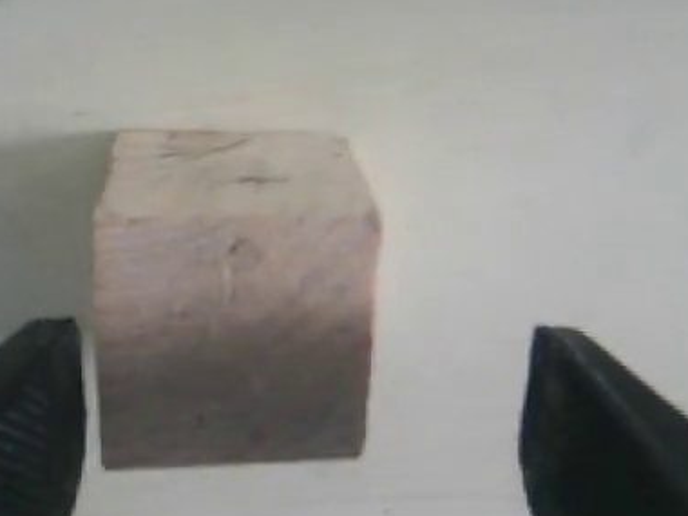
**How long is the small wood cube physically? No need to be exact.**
5 centimetres

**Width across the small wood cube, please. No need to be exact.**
4 centimetres

